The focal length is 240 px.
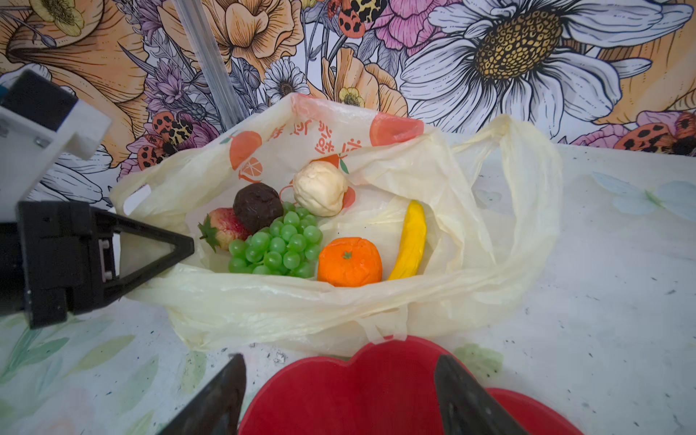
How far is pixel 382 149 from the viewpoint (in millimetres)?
285

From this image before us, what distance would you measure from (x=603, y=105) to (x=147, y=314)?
26.59 inches

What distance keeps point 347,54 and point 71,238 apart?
49.2 centimetres

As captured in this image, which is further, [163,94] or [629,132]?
[163,94]

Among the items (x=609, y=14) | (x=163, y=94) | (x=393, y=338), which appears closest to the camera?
(x=393, y=338)

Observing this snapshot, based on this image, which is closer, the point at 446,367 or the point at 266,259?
the point at 446,367

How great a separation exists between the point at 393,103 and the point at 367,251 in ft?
1.216

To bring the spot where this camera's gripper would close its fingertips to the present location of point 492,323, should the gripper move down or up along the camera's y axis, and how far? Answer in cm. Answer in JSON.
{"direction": "down", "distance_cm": 3.1}

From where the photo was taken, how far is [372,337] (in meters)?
0.183

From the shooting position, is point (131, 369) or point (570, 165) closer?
point (131, 369)

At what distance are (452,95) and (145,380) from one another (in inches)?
22.41

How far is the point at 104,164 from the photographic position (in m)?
0.472

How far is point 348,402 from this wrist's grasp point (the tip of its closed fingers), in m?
0.111

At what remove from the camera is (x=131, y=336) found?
10.46 inches

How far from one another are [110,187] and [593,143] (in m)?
0.879

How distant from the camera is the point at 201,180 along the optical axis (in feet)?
0.735

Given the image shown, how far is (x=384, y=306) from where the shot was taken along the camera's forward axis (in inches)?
7.11

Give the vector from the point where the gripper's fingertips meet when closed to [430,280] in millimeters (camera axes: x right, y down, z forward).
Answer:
(68, -15, 88)

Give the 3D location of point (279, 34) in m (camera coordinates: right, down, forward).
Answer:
(-0.128, -0.381, 0.507)

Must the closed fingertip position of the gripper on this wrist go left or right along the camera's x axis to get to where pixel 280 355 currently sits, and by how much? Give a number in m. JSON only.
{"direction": "left", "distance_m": 0.056}

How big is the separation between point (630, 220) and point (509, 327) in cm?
21.9

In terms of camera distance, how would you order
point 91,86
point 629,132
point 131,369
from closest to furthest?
point 131,369 → point 629,132 → point 91,86

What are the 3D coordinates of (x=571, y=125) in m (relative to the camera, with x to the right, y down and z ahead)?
(0.374, -0.159, 0.396)

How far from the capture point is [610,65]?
1.104 ft

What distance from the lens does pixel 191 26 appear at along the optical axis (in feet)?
1.788

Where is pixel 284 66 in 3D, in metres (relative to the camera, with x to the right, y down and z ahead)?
(-0.127, -0.345, 0.548)

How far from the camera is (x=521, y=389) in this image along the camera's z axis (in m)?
0.193
